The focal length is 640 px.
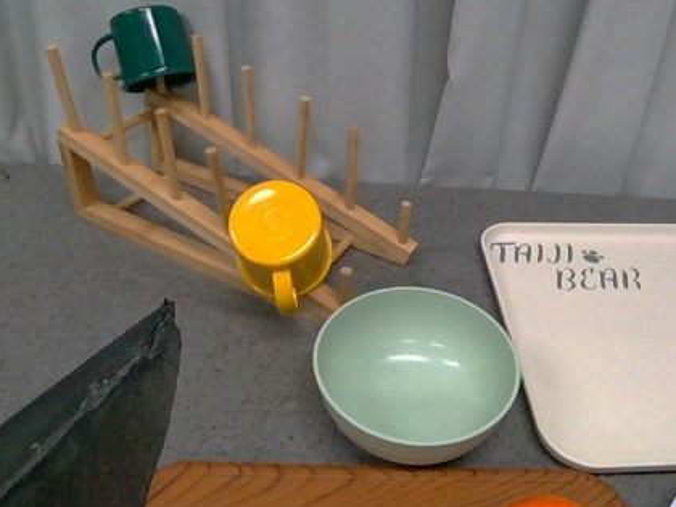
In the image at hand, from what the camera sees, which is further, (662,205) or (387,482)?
(662,205)

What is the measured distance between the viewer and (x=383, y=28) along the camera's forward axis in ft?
1.964

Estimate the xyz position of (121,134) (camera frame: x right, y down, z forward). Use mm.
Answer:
(-183, -102, 554)

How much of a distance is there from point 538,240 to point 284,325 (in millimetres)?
273

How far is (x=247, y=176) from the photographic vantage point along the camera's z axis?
2.282ft

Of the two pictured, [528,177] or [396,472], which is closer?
[396,472]

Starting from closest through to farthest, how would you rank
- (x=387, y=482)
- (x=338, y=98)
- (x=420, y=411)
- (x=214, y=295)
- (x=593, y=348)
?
(x=387, y=482) → (x=420, y=411) → (x=593, y=348) → (x=214, y=295) → (x=338, y=98)

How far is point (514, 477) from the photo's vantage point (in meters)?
0.405

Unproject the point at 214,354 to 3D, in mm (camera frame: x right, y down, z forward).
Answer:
(-93, 76, 502)

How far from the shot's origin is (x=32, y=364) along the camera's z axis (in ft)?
1.615

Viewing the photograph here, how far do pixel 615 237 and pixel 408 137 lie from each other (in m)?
0.238

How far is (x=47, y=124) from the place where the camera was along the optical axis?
0.715 meters

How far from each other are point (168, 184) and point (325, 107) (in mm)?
189

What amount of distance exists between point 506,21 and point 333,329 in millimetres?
347

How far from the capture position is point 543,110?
659 mm

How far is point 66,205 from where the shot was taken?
0.666 m

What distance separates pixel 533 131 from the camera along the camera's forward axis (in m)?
0.673

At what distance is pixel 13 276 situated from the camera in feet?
1.891

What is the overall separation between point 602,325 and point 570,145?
22.1 cm

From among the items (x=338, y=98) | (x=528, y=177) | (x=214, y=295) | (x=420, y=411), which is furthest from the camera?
(x=528, y=177)

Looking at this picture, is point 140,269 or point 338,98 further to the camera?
point 338,98

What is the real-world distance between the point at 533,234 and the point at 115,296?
0.396 metres

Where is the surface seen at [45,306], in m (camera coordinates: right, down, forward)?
(-0.238, 0.043, 0.543)
